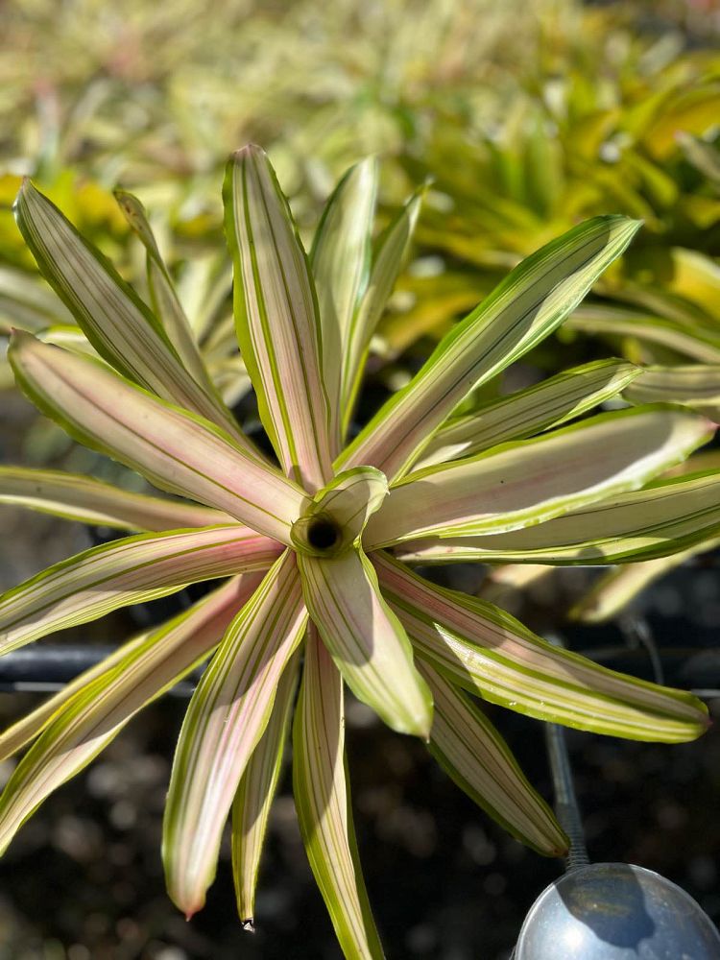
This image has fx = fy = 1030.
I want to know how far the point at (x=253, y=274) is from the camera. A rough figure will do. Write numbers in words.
Twenty inches
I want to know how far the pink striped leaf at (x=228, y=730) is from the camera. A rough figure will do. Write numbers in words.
Nineteen inches
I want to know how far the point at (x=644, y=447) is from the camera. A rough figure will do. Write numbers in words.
Seventeen inches
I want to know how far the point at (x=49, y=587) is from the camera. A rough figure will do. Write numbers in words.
Twenty inches
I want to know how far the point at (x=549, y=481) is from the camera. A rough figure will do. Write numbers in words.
Eighteen inches
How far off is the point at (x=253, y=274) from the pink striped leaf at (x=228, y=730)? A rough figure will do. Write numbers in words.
Nine inches
